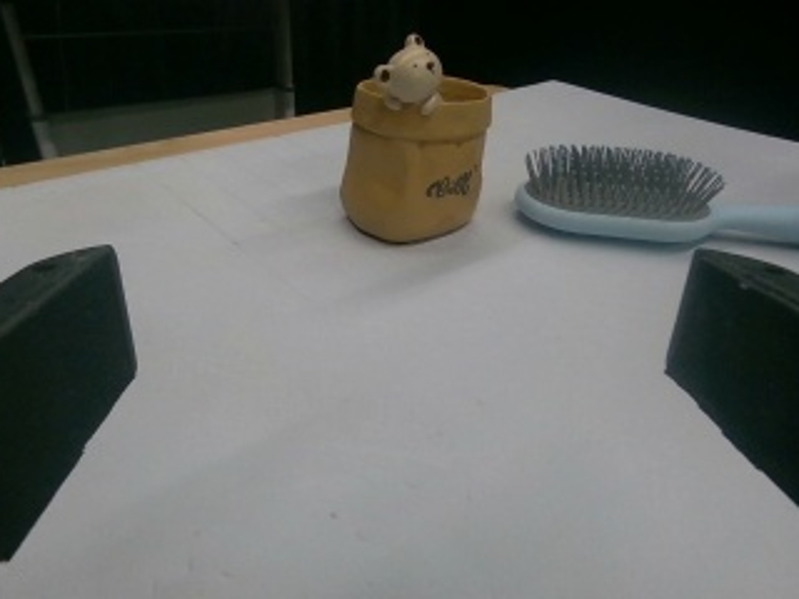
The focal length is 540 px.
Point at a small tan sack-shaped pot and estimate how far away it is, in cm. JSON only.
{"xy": [415, 153], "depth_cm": 27.8}
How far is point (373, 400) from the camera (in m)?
0.20
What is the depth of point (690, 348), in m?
0.09
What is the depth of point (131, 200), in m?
0.34
